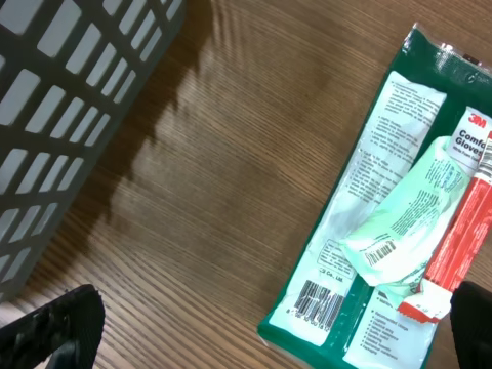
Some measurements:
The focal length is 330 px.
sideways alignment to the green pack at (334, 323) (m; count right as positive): +0.046
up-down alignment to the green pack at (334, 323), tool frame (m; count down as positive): +0.148
